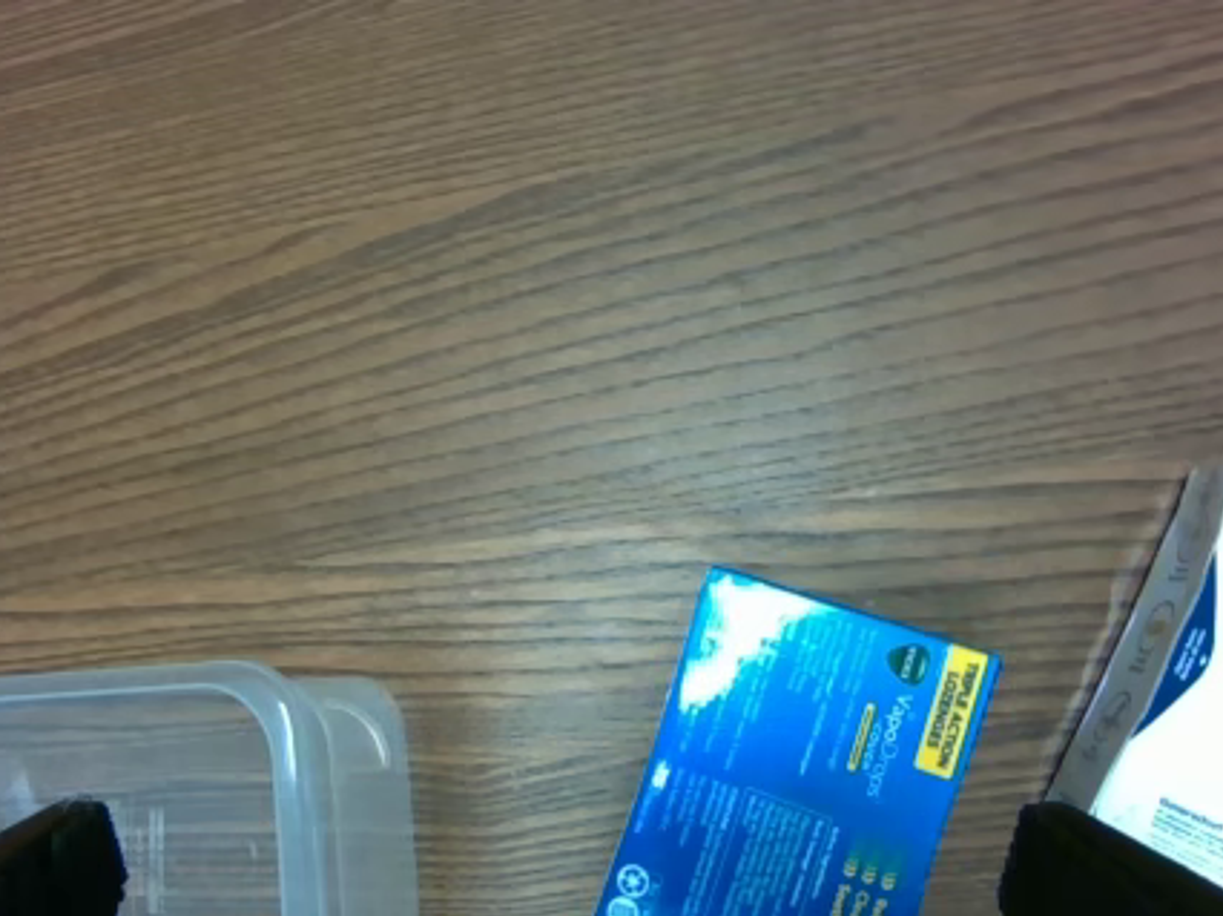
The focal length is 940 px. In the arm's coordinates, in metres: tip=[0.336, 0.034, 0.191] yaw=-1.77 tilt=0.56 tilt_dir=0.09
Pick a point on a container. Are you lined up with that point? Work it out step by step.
Container: pixel (242, 762)
Going straight down, the gripper lands at: (661, 700)
Error right in the picture ~ -0.145 m
Error up in the picture ~ -0.026 m
Picture right, in the arm's axes = (cos(yaw), sin(yaw)) = (cos(-1.77), sin(-1.77)) = (-0.198, -0.980)
Picture up, in the arm's axes = (-sin(yaw), cos(yaw)) = (0.980, -0.198)
Move = error right * picture right + error up * picture up = -0.145 * (-0.198, -0.980) + (-0.026) * (0.980, -0.198) = (0.003, 0.147) m
Target = tip + move = (0.336, 0.034) + (0.003, 0.147) = (0.339, 0.181) m
Length of the move = sqrt(0.003**2 + 0.147**2) = 0.147 m
Lined up (within 0.02 m)? 0.147 >= 0.02, so no
